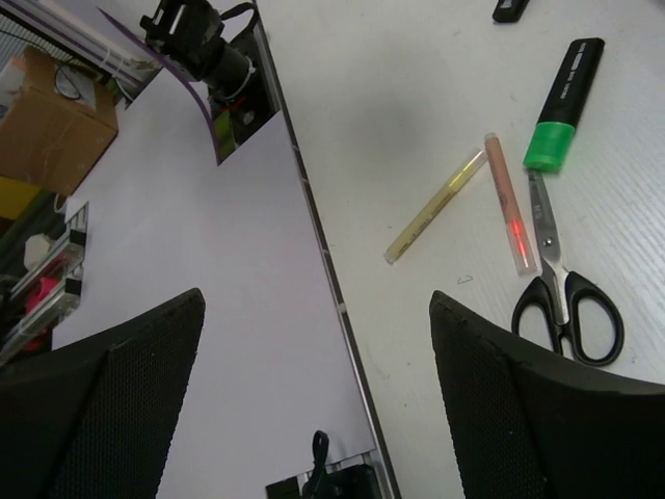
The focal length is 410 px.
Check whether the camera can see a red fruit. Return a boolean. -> False
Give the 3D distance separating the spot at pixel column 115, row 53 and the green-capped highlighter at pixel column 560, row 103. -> 80.7 cm.
